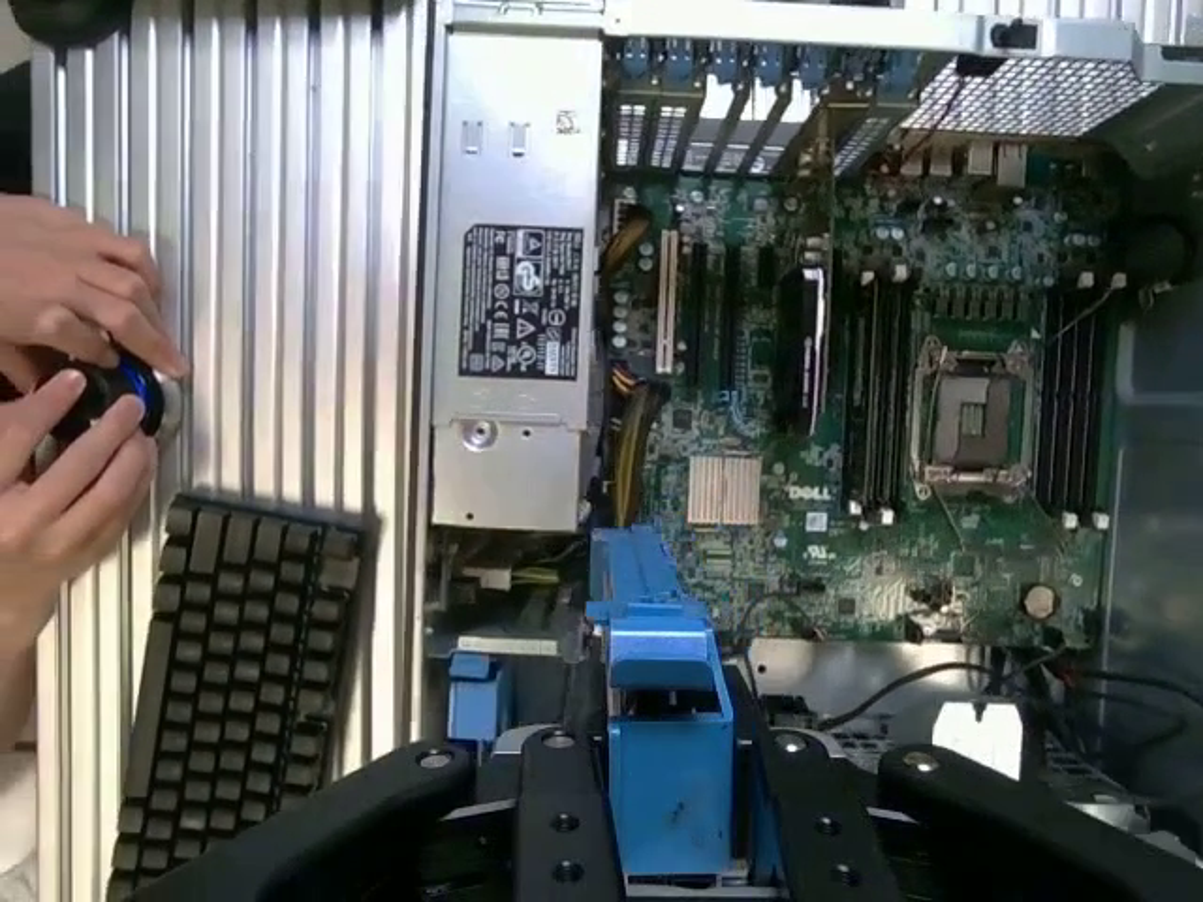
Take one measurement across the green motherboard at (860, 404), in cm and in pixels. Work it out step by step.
Actual size ≈ 29.0 cm
Endpoints: (860, 179), (860, 637)
Size in the image = 637 − 179 = 458 px
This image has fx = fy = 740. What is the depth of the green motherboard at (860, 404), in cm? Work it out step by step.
Distance = focal length × actual size ÷ size in the image = 740 × 29.0 ÷ 458 = 46.9 cm
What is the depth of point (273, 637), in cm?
45.5
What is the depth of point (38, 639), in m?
0.490
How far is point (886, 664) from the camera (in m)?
0.482
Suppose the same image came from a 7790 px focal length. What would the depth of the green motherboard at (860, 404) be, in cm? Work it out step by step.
Distance = focal length × actual size ÷ size in the image = 7790 × 29.0 ÷ 458 = 493.3 cm
